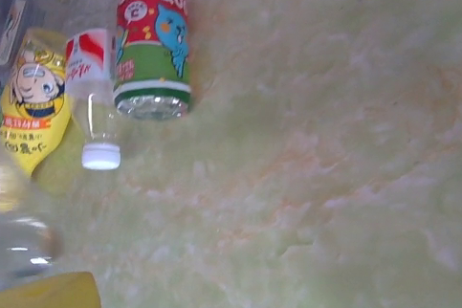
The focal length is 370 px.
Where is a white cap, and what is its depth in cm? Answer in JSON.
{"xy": [99, 157], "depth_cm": 32.5}
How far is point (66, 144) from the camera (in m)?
0.426
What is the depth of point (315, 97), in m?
0.275
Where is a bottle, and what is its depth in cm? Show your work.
Location: (152, 71)
Opposite edges: (117, 14), (187, 14)
Size in the image = 187 - 117 = 70 px
Real size ≈ 5.8 cm
Depth = focal length * real size / size in the image = 370 * 5.8 / 70 = 30.7 cm
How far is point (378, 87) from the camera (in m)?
0.252
